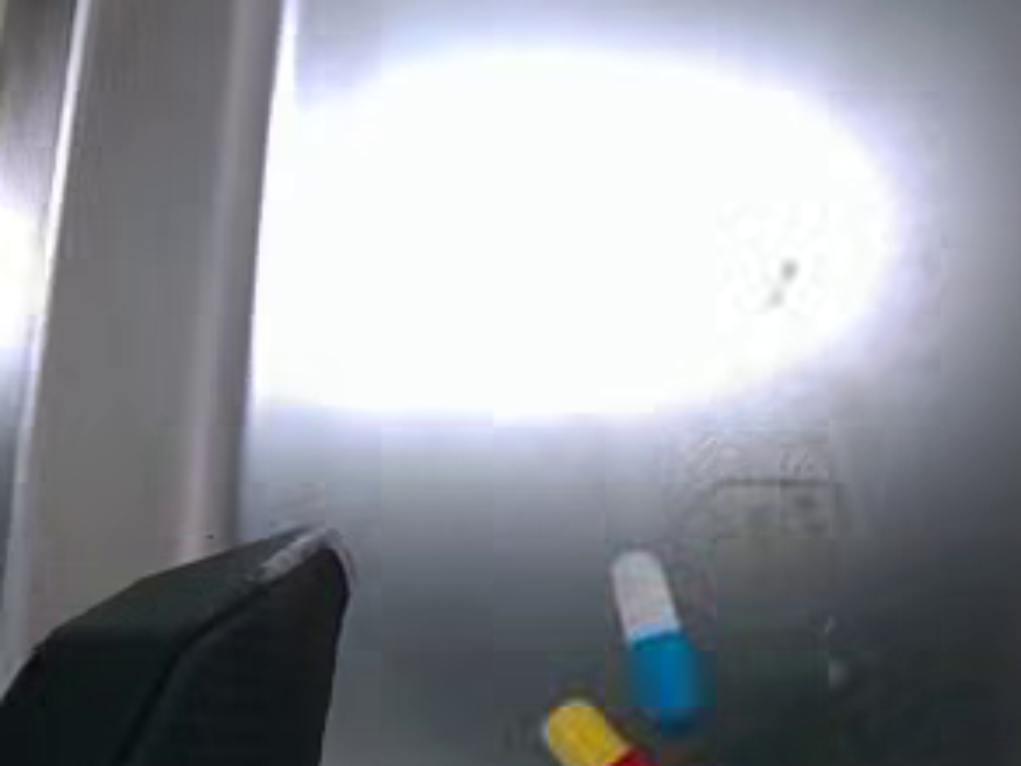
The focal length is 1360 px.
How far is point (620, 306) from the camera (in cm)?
19.1
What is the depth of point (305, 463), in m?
0.183
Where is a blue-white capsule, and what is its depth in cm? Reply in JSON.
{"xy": [666, 673], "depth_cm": 18.0}
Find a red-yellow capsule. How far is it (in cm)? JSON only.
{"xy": [589, 746], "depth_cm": 17.7}
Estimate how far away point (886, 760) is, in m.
0.179
